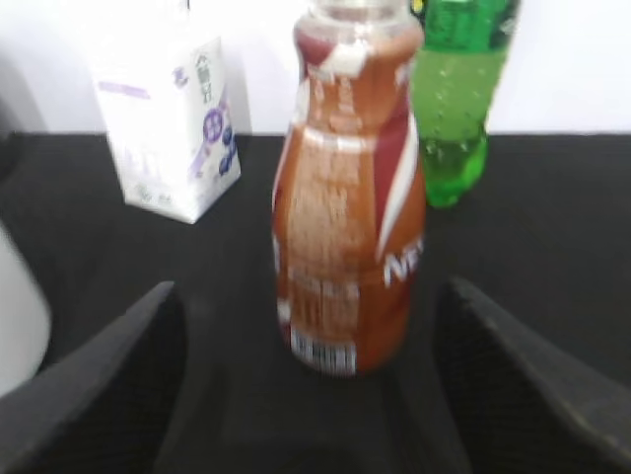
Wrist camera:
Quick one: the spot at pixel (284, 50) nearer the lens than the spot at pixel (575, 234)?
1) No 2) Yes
1
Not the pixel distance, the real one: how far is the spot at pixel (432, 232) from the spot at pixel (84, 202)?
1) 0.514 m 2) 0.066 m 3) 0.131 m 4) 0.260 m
4
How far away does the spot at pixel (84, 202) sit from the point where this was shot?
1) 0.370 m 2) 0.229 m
1
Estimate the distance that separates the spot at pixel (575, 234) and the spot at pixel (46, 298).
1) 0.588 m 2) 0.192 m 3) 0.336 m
3
